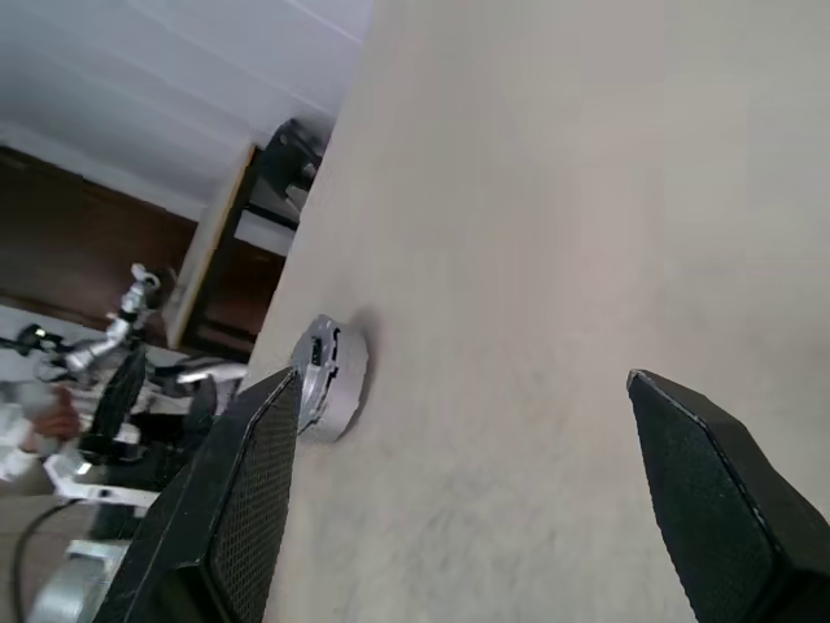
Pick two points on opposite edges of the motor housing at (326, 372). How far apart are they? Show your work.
True size ≈ 8.0 cm
Edge pixels: (312, 440), (337, 322)
Apparent size = √((337 − 312)² + (440 − 322)²) = 121 px
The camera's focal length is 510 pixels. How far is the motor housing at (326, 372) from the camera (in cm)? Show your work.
Distance = focal length × true size / apparent size = 510 × 8.0 / 121 = 33.7 cm
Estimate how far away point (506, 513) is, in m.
0.197
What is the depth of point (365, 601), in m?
0.253
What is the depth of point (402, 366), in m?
0.301
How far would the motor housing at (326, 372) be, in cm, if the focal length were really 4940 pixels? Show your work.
Distance = focal length × true size / apparent size = 4940 × 8.0 / 121 = 326.6 cm
